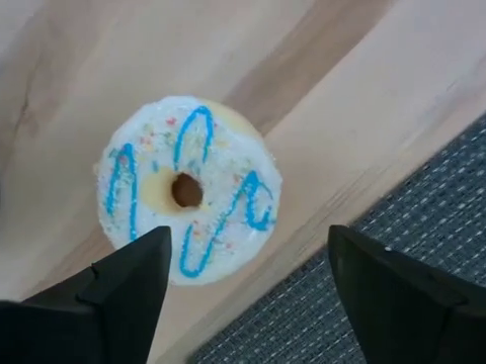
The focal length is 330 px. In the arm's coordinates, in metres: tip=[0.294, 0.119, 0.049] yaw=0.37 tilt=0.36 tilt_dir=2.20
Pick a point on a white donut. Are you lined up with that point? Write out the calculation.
White donut: pixel (186, 137)
Where the gripper would land: (253, 231)
Error right in the picture ≈ -0.027 m
Error up in the picture ≈ 0.039 m
Picture right, in the arm's axes = (cos(yaw), sin(yaw)) = (cos(0.37), sin(0.37)) = (0.932, 0.362)
Picture up, in the arm's axes = (-sin(yaw), cos(yaw)) = (-0.362, 0.932)
Move = error right × picture right + error up × picture up = -0.027 × (0.932, 0.362) + 0.039 × (-0.362, 0.932) = (-0.039, 0.027) m
New position = tip + move = (0.294, 0.119) + (-0.039, 0.027) = (0.255, 0.146) m
Distance to move = √((-0.039)² + 0.027²) = 0.047 m
Lined up (within 0.02 m)? 0.047 ≥ 0.02, so no
